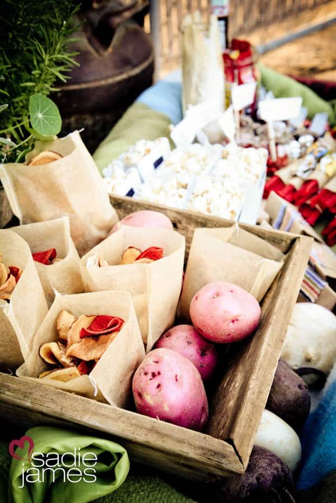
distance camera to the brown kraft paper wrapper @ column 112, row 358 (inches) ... 20.2
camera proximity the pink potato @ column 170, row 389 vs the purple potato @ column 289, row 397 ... pink potato
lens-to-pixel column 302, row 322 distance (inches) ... 28.4
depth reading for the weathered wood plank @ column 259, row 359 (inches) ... 20.8
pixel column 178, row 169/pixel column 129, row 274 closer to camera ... pixel column 129, row 274
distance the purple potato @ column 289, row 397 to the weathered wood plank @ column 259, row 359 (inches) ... 5.5
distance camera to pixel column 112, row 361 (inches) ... 20.2
